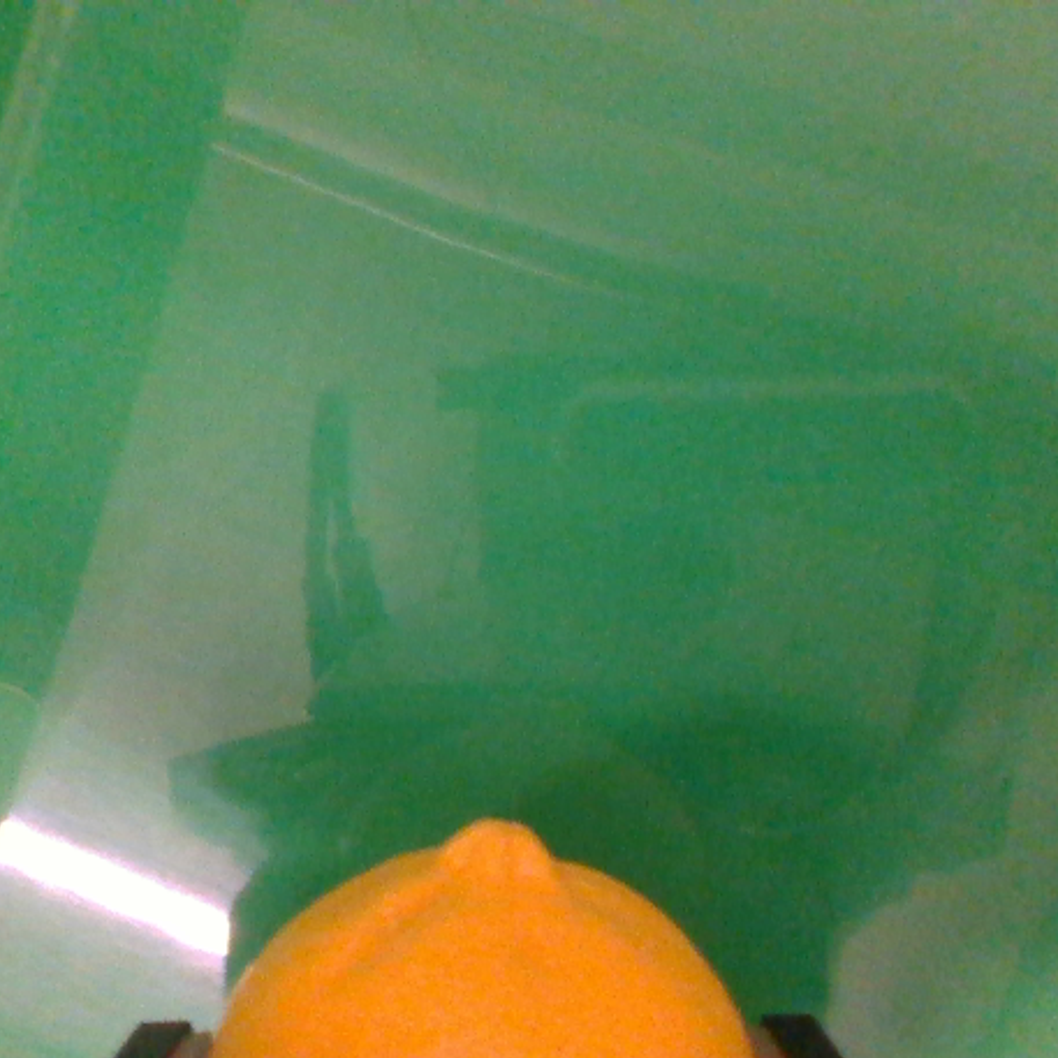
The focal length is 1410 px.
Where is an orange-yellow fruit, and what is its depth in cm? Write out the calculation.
Pixel: (485, 973)
Endpoints: (255, 965), (707, 965)
Size in pixels = 707 - 255 = 452 px
True size ≈ 3.9 cm
Distance from the camera = focal length * true size / size in pixels = 1410 * 3.9 / 452 = 12.2 cm
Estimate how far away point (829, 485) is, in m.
0.15
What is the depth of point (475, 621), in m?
0.15
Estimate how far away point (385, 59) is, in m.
0.15
